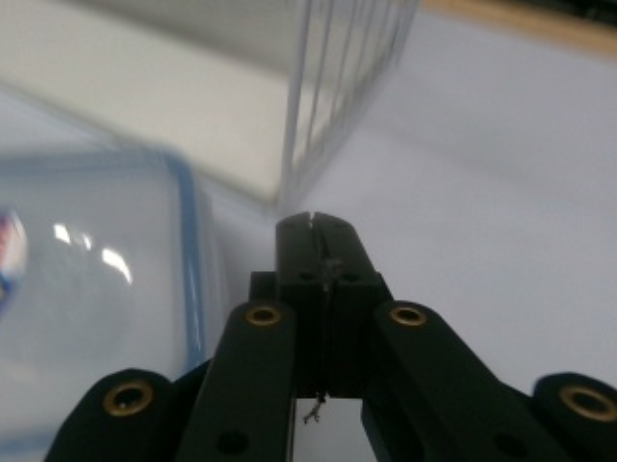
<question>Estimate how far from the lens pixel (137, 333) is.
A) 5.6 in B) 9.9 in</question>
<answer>A) 5.6 in</answer>
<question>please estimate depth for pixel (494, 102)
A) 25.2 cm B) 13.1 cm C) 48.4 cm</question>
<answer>A) 25.2 cm</answer>
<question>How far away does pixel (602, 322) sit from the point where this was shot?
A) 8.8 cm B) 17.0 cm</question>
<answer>B) 17.0 cm</answer>
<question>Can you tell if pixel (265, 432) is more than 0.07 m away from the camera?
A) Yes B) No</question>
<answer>B) No</answer>
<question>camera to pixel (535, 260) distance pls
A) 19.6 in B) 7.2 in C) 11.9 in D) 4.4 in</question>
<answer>B) 7.2 in</answer>
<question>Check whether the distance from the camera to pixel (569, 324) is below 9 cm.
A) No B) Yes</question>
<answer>A) No</answer>
